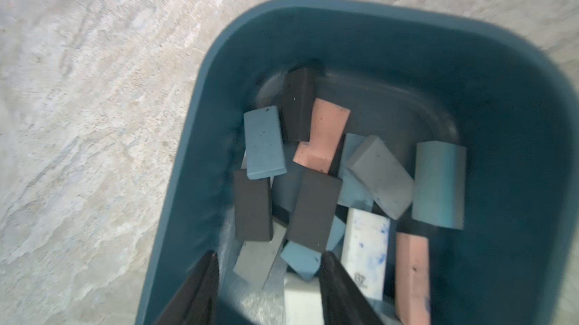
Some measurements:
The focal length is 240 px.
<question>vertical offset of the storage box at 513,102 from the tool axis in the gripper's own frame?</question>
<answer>Shift 5.1 cm up.</answer>
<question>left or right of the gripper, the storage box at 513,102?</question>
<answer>Right, that's it.</answer>
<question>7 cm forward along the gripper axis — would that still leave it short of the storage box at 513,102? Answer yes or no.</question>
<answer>no</answer>
